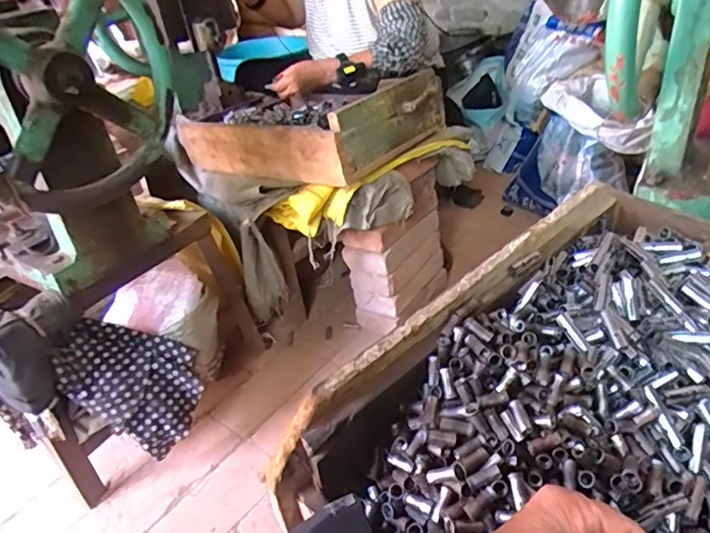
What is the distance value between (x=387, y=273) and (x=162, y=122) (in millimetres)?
520

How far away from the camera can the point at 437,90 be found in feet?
3.48

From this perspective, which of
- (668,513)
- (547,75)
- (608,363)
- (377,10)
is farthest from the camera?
(547,75)

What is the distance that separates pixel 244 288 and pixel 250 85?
676mm

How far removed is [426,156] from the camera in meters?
1.10

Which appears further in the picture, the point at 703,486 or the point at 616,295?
the point at 616,295

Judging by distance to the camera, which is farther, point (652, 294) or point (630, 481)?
point (652, 294)

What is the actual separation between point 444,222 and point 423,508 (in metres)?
1.33

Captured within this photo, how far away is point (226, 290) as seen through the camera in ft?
3.80

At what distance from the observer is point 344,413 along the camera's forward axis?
40.0 cm

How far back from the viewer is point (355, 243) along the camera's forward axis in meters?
1.12

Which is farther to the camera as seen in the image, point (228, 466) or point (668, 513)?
point (228, 466)

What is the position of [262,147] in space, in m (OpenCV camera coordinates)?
(-0.178, -0.229, 1.030)

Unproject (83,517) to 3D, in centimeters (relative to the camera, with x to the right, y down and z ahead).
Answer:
(-46.5, 43.0, 93.5)

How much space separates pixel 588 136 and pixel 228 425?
1.15 meters

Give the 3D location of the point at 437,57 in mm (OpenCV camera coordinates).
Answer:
(241, -611, 1534)

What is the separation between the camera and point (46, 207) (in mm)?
732

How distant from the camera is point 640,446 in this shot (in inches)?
16.01

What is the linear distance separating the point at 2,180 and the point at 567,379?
693 millimetres

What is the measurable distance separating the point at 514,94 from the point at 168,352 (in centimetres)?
137.8

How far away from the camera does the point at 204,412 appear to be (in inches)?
43.28

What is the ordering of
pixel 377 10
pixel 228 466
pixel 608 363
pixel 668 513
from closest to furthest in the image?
pixel 668 513
pixel 608 363
pixel 228 466
pixel 377 10

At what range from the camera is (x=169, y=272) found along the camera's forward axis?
0.98 metres
